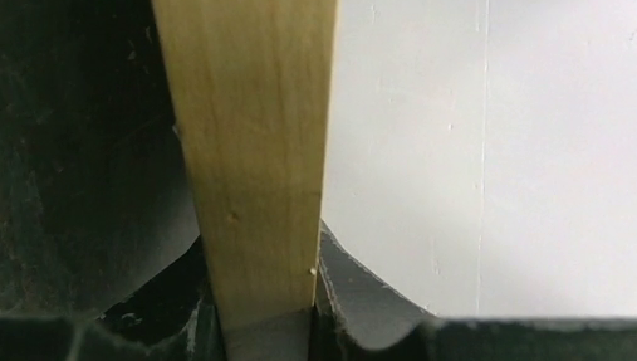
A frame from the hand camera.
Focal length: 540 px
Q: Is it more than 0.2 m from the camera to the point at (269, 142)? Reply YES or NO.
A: NO.
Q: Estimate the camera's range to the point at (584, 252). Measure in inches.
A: 25.8 in.
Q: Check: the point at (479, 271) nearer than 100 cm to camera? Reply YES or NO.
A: YES.
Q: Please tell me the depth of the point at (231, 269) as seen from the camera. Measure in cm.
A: 9.6 cm.
